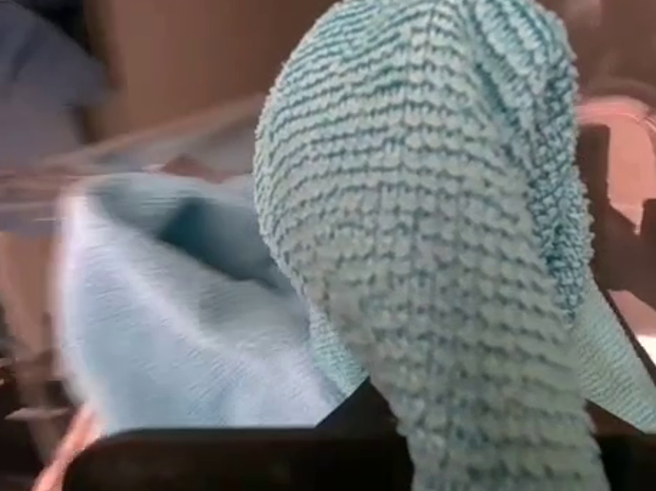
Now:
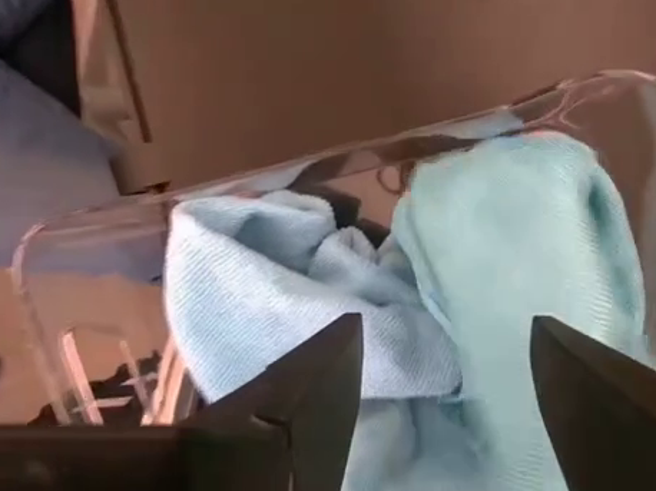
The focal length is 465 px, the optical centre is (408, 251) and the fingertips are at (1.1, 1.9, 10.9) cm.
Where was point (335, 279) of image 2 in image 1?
[294, 296]
